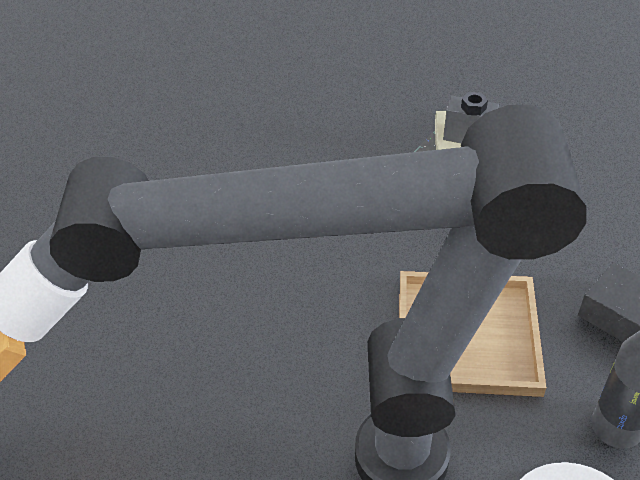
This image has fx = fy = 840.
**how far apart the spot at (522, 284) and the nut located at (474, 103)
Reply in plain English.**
The Euclidean distance from the spot at (522, 284) to the nut located at (474, 103) measures 11.0 in.

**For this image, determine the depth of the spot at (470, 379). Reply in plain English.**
The spot at (470, 379) is at a depth of 39.8 in.

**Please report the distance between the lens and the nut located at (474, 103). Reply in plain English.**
From the lens, the nut located at (474, 103) is about 47.9 in away.

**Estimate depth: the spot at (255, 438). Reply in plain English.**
The distance between the camera and the spot at (255, 438) comes out to 38.7 in.

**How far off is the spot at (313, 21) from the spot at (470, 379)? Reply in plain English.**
The direct distance between the spot at (470, 379) and the spot at (313, 21) works out to 32.8 in.

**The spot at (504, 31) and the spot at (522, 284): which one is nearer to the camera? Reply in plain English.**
Between the spot at (504, 31) and the spot at (522, 284), the one that comes first in depth is the spot at (522, 284).

